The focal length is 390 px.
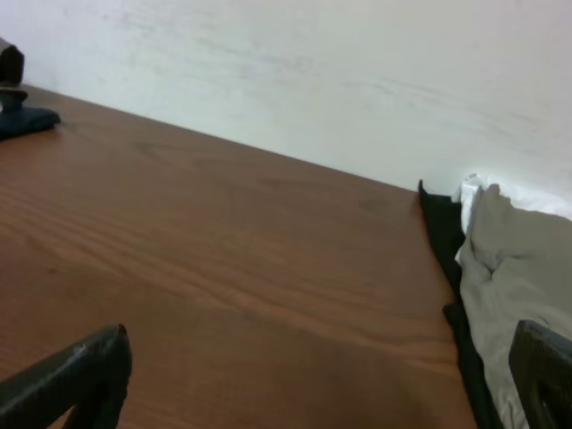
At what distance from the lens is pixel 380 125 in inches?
22.75

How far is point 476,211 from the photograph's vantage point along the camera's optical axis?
0.493m

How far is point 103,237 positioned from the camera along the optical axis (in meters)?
0.382

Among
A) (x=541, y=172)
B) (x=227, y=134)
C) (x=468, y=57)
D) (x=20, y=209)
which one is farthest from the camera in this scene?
(x=227, y=134)

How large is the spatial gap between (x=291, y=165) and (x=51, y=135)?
333 millimetres

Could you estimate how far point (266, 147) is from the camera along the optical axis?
2.113 ft

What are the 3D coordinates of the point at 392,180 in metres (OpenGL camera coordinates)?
(0.173, 0.055, -0.612)

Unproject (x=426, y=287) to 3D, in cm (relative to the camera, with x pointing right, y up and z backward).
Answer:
(15.0, -7.8, -40.2)

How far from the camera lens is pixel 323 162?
24.79 inches

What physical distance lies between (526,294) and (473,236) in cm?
10.0

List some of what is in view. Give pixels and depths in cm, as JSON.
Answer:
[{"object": "khaki", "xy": [559, 286], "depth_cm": 38.7}]

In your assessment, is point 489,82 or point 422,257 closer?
point 422,257

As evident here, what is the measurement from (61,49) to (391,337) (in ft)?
2.232

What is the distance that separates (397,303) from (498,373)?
0.106m

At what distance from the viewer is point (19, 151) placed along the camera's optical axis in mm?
492

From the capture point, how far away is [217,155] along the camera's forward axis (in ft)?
1.933

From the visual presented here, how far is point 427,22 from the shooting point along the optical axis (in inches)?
19.60

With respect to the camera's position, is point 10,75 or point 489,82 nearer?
point 489,82
